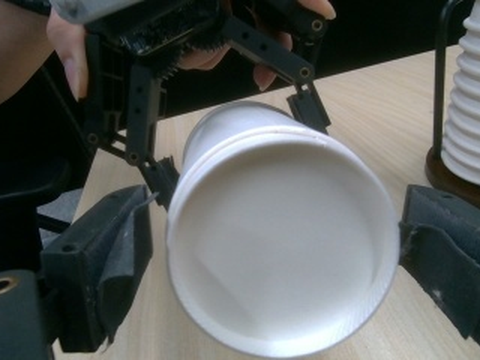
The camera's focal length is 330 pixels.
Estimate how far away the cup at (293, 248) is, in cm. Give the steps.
Physical size: about 6.1 cm
Opposite edges: (177, 187), (382, 296)
Apparent size = sqrt((382 - 177)^2 + (296 - 187)^2) = 232 px
Distance from the camera = focal length * physical size / apparent size = 330 * 6.1 / 232 = 8.7 cm
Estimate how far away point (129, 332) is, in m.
0.197
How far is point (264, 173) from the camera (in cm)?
8.0
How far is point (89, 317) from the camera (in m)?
0.063
